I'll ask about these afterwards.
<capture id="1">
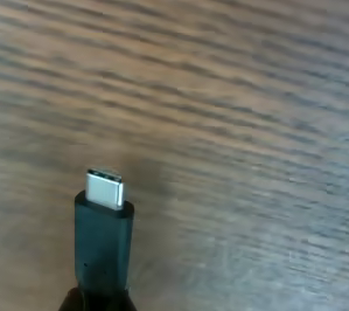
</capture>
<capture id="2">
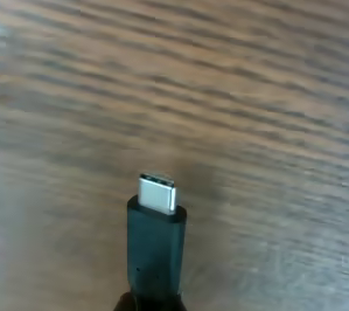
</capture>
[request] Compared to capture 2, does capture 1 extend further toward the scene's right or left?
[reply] right
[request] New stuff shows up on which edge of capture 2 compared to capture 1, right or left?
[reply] left
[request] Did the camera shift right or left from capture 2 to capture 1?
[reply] right
